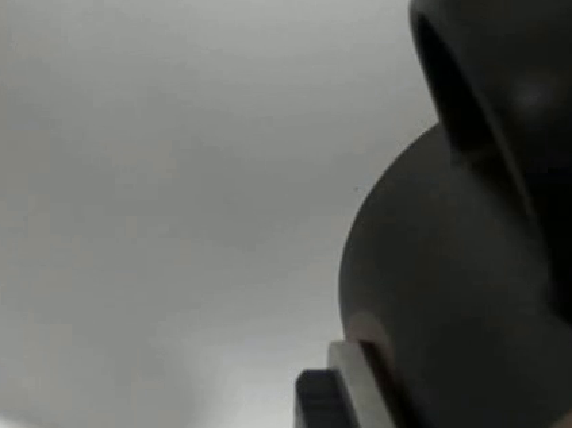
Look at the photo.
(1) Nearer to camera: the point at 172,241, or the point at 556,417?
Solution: point at 556,417
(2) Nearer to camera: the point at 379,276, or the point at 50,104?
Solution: point at 379,276
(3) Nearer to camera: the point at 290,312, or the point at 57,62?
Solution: point at 57,62
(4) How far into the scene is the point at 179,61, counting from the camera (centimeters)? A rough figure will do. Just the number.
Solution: 26
